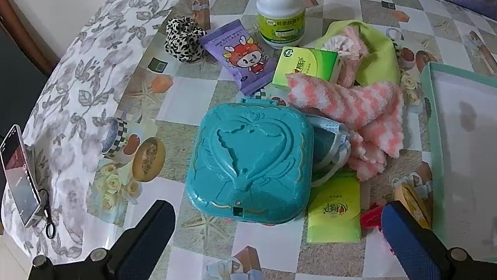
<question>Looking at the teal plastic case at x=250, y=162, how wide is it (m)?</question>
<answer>0.08 m</answer>
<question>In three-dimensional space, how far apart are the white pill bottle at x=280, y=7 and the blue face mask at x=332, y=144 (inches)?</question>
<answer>7 in</answer>
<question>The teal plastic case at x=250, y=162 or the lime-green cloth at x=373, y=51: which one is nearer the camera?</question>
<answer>the teal plastic case</answer>
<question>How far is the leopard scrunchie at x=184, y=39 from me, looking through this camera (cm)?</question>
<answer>27 cm</answer>
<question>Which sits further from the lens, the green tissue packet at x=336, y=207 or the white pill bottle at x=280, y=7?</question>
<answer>the white pill bottle</answer>
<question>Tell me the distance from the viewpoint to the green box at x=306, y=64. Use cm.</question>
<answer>24 cm</answer>
